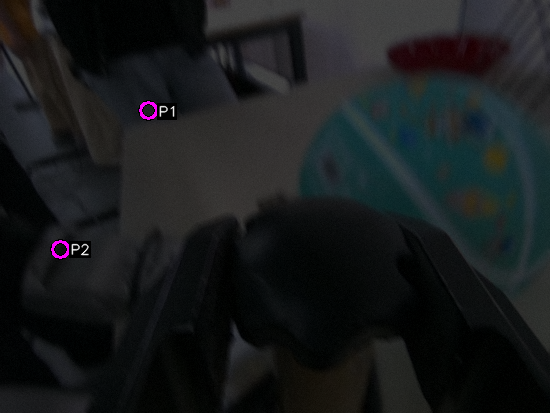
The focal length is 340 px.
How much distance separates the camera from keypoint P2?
Roughly 23 cm
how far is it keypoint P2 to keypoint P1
Roughly 88 cm
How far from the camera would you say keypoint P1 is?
Roughly 102 cm
